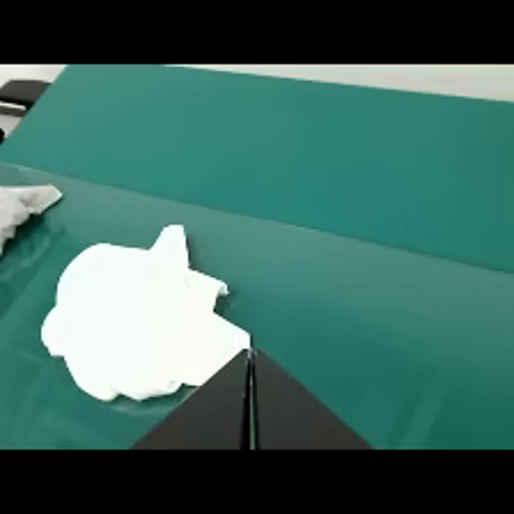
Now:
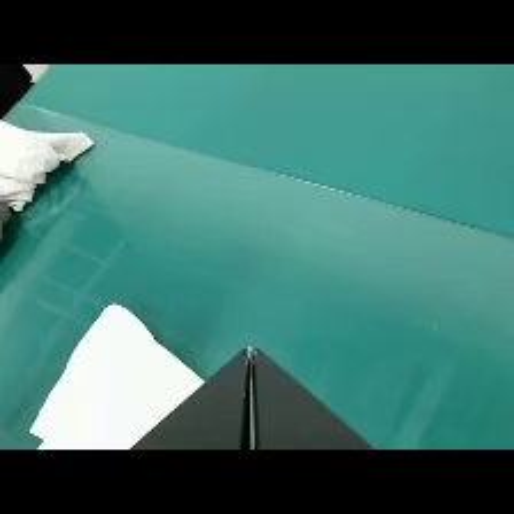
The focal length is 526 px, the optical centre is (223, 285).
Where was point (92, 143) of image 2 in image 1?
[62, 195]
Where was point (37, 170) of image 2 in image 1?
[6, 224]
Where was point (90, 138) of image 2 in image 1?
[60, 191]
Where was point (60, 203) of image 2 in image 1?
[31, 255]
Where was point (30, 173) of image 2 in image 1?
[1, 227]
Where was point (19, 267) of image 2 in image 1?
out of view
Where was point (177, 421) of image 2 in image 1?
on the gripper
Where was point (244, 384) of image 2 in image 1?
on the gripper
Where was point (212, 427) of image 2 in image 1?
on the gripper
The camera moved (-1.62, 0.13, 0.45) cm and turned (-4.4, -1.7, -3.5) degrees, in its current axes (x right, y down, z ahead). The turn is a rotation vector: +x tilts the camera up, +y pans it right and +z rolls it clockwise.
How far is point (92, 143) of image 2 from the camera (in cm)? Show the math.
Match in image 1: (62, 195)
Lens distortion: small
With the camera's turn undone = (62, 195) rotated by (4.4, 1.7, 3.5) degrees = (83, 144)
Parallax in x = 83 - 92 = -9 px, too small to triangulate
Depth by eye ~ 87.8 cm
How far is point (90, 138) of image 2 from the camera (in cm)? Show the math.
Match in image 1: (60, 191)
Lens distortion: small
With the camera's turn undone = (60, 191) rotated by (4.4, 1.7, 3.5) degrees = (82, 140)
Parallax in x = 82 - 90 = -8 px, too small to triangulate
Depth by eye ~ 88.8 cm
